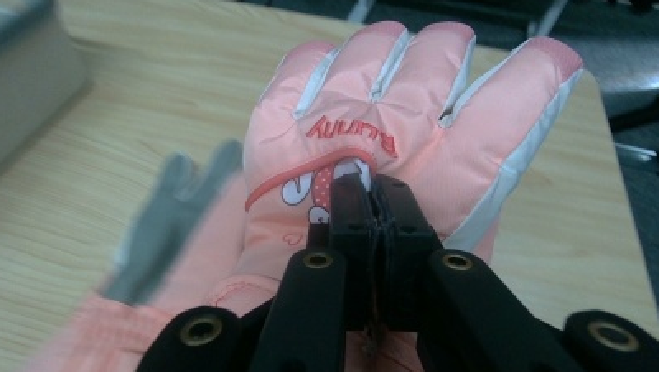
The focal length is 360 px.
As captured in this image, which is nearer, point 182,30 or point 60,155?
point 60,155

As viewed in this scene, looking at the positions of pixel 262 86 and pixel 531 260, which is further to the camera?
pixel 262 86

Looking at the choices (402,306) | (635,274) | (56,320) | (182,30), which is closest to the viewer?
(402,306)

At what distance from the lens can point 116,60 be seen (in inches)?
14.97

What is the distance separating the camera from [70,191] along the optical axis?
0.921 feet

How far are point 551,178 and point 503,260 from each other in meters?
0.100

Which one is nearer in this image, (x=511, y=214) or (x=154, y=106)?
(x=511, y=214)

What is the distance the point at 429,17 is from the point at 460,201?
170.0 cm

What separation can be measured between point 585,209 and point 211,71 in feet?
1.211

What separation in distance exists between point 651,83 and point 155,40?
172.3 centimetres

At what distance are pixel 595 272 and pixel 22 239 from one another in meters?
0.414

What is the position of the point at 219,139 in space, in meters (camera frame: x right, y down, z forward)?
(-0.097, -0.042, 0.319)

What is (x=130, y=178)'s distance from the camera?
29.1cm

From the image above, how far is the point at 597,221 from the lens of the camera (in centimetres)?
28.1

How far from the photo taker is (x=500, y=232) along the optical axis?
273 millimetres

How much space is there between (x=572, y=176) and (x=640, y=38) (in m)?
1.780

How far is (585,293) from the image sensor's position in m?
0.247

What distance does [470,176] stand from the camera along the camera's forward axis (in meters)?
0.123

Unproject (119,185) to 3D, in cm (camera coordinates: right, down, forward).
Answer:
(-16.8, -0.1, 28.6)

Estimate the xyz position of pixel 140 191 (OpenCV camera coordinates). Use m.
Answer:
(-0.149, 0.005, 0.283)

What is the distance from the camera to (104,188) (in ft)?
0.931

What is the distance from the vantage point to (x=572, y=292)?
0.247 m

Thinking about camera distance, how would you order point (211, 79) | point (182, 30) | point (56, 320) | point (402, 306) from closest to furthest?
1. point (402, 306)
2. point (56, 320)
3. point (211, 79)
4. point (182, 30)
